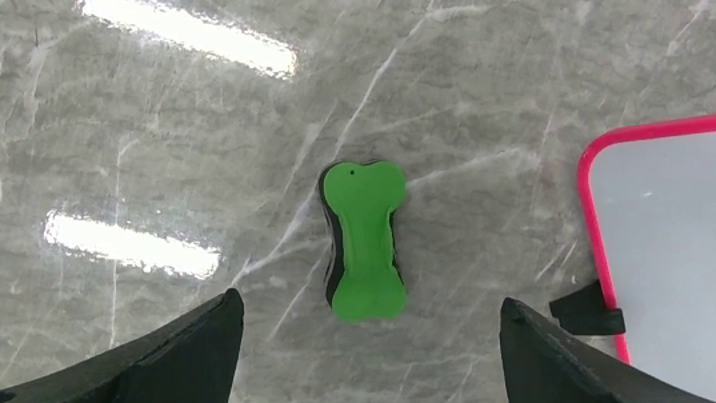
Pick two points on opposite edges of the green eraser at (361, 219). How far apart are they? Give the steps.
True size ≈ 7.0 cm
Edge pixels: (361, 165), (363, 318)
Size in pixels = √((363 − 361)² + (318 − 165)²) = 153 px
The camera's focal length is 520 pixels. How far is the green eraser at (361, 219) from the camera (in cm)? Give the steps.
Depth = focal length × true size ÷ size in pixels = 520 × 7.0 ÷ 153 = 23.8 cm
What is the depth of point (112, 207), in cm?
23.2
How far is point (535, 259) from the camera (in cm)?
27.7
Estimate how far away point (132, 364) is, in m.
0.091
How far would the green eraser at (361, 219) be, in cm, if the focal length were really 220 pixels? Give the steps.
Depth = focal length × true size ÷ size in pixels = 220 × 7.0 ÷ 153 = 10.1 cm
